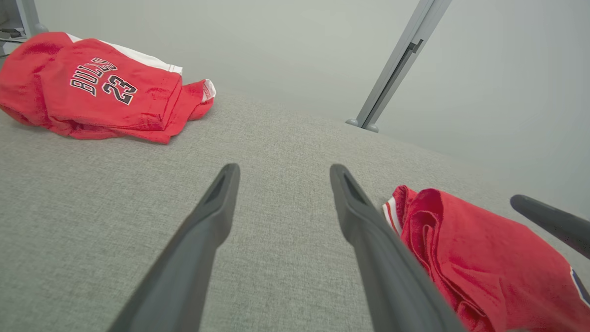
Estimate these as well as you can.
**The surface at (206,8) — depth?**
578 millimeters.

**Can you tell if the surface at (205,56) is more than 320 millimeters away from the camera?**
Yes.

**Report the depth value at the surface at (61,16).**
616 millimeters.

